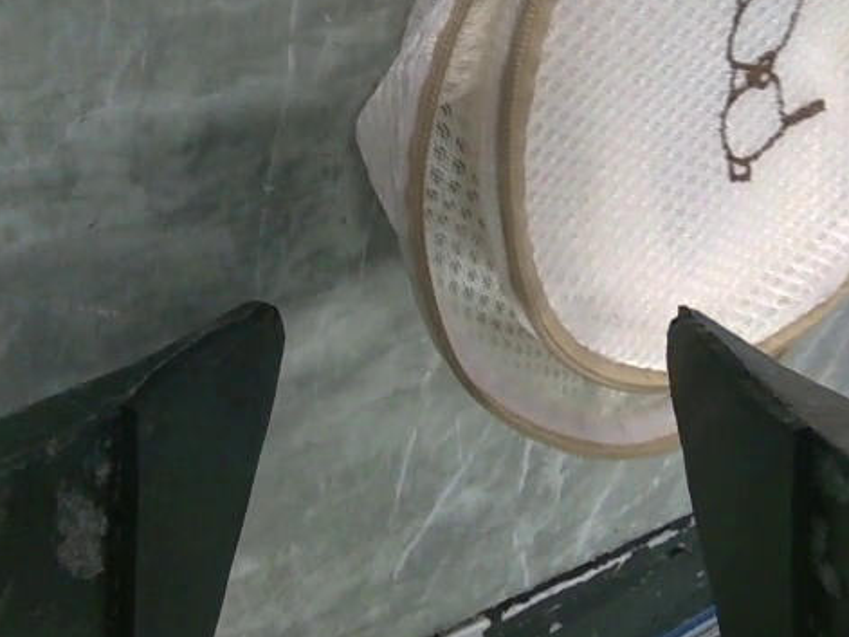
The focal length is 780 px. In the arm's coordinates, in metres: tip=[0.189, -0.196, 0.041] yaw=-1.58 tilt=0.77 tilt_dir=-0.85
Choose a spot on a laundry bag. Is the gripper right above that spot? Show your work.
Laundry bag: at (646, 123)
Where the gripper would land: (454, 307)
Error right in the picture ~ 0.051 m
Error up in the picture ~ 0.028 m
Picture right, in the arm's axes = (cos(yaw), sin(yaw)) = (cos(-1.58), sin(-1.58)) = (-0.009, -1.000)
Picture up, in the arm's axes = (-sin(yaw), cos(yaw)) = (1.000, -0.009)
Move = error right * picture right + error up * picture up = 0.051 * (-0.009, -1.000) + 0.028 * (1.000, -0.009) = (0.028, -0.051) m
Goal = tip + move = (0.189, -0.196) + (0.028, -0.051) = (0.217, -0.247) m
Length of the move = sqrt(0.028**2 + (-0.051)**2) = 0.058 m
Lined up (within 0.02 m)? 0.058 >= 0.02, so no
